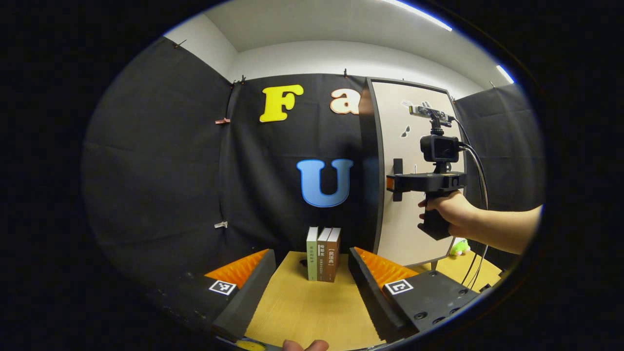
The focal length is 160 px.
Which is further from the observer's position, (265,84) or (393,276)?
(265,84)

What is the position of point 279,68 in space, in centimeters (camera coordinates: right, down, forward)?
(-24.8, -97.8, 92.1)

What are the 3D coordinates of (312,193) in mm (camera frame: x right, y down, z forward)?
(7, 102, 919)

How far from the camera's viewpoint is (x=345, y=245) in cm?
90.5

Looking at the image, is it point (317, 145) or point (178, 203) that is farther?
point (317, 145)

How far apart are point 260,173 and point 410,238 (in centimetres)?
83.8

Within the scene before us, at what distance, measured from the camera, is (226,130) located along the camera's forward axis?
0.826 m

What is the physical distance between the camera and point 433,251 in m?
0.436

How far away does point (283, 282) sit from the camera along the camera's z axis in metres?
0.571

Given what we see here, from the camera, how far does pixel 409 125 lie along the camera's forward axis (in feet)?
1.465

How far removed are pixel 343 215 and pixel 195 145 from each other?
3.092 ft

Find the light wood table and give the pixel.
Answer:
(302, 312)

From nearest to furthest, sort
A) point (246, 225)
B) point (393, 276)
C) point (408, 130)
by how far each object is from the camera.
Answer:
point (393, 276)
point (408, 130)
point (246, 225)

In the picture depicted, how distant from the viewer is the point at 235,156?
857mm

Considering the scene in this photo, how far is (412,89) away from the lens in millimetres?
432

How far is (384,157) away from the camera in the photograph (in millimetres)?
467

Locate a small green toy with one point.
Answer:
[458,247]

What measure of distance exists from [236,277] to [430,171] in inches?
23.88

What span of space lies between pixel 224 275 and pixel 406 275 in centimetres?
13.6
